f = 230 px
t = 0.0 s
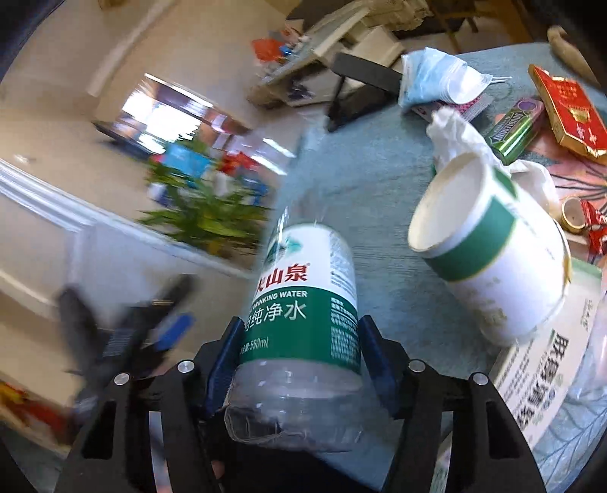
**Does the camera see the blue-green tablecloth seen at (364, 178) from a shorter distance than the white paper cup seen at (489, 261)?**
no

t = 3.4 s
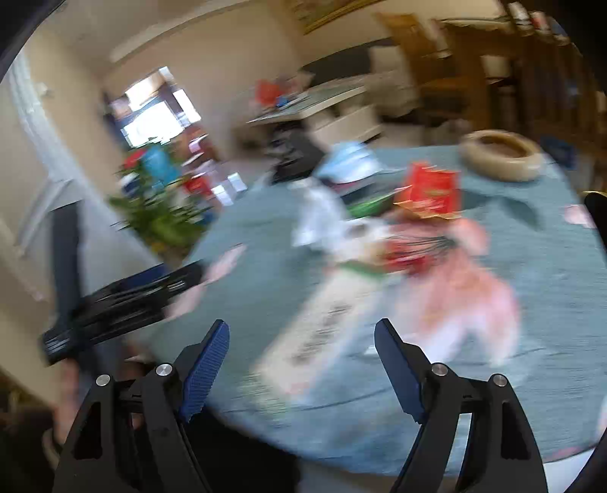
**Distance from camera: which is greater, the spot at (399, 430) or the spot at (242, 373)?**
the spot at (242, 373)

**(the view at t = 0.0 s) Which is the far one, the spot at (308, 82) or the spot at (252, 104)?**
the spot at (252, 104)

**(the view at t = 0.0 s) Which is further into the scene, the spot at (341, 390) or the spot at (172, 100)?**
the spot at (172, 100)

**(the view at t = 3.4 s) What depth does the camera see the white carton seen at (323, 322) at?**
8 inches

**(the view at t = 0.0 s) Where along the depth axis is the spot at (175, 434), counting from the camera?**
2 inches

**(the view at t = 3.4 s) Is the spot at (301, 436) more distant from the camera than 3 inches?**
yes

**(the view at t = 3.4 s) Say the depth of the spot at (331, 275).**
9 inches

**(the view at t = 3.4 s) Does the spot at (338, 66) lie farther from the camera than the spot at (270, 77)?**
no

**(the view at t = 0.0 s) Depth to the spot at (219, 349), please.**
3 inches

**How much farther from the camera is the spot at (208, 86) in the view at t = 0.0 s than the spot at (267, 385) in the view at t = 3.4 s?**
85 inches

